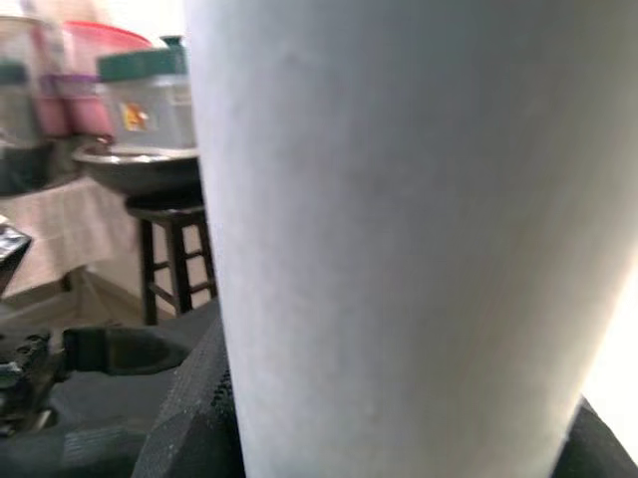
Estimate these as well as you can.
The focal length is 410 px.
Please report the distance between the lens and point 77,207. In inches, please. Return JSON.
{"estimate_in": 33.9}
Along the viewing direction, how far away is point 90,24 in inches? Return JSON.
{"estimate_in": 33.7}
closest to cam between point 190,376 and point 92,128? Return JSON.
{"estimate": "point 190,376"}
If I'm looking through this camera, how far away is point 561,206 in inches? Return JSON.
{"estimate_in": 1.7}
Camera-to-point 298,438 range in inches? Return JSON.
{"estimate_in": 2.3}
